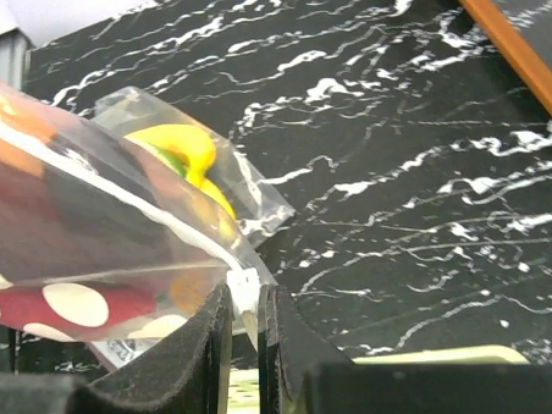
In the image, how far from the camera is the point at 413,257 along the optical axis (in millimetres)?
393

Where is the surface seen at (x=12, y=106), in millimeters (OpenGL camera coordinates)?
(-74, 28, -137)

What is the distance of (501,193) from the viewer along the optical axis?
1.320ft

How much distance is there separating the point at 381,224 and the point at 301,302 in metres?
0.097

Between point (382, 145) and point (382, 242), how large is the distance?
0.100 metres

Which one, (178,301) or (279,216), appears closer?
(178,301)

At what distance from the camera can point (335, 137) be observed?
47.2 centimetres

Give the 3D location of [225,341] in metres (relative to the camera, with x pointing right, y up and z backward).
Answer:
(-0.013, -0.035, -0.124)

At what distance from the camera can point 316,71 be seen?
0.521 metres

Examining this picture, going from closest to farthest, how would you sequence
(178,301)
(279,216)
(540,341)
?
(178,301)
(540,341)
(279,216)

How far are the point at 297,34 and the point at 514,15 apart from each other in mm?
225

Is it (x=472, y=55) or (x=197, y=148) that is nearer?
(x=197, y=148)

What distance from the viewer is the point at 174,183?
16.3 centimetres

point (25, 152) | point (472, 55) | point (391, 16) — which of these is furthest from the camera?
point (391, 16)

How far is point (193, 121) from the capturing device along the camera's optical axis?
485 millimetres

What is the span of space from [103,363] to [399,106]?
1.180 feet

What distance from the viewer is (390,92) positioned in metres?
0.484

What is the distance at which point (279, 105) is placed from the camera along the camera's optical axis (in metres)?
0.510

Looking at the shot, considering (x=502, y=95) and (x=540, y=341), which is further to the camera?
(x=502, y=95)

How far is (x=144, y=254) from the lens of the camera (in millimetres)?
159

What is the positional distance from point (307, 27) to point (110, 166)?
465 millimetres

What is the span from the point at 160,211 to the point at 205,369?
0.225ft

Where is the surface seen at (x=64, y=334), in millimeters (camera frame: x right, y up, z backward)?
(-101, -61, -224)
